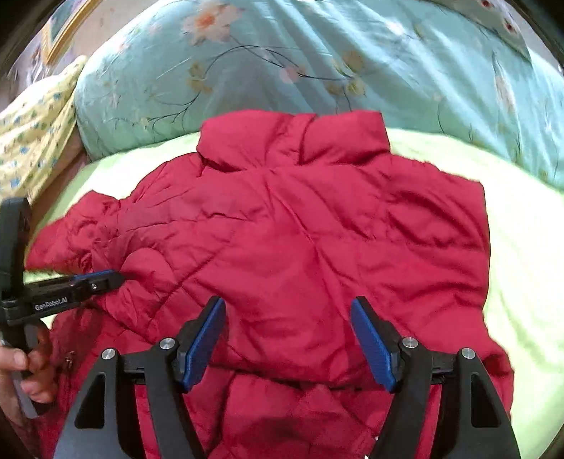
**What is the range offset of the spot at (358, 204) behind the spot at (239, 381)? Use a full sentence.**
With the spot at (239, 381) set to zero depth, the spot at (358, 204) sits at 4.6 cm.

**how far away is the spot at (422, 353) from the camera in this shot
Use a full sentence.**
The distance between the lens and the spot at (422, 353) is 6.0 cm.

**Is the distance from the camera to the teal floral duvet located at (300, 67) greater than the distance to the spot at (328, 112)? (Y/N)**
N

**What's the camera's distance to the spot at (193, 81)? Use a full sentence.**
The spot at (193, 81) has a depth from the camera of 31.4 cm.

